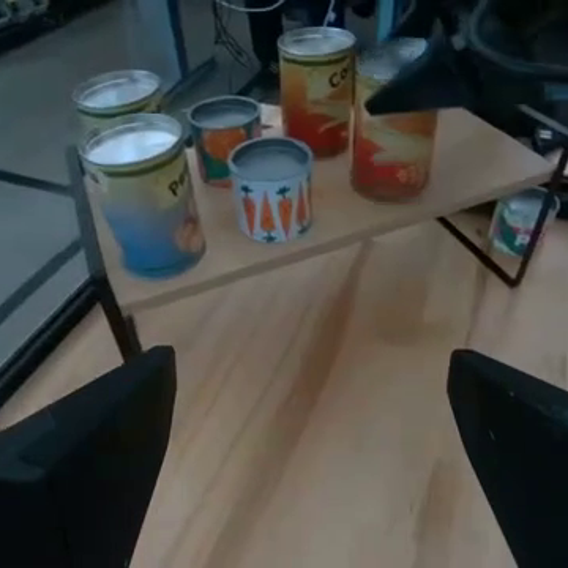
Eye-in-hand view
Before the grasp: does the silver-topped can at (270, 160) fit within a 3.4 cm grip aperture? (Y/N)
N
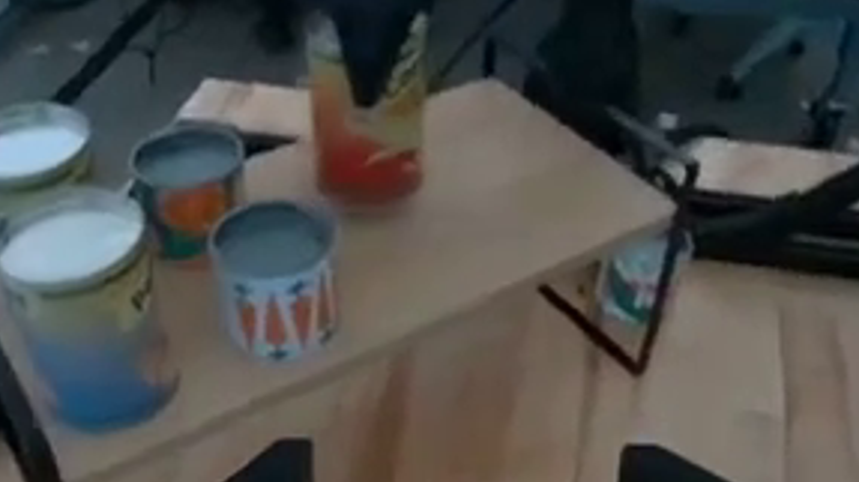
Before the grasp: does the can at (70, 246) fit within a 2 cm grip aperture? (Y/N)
N
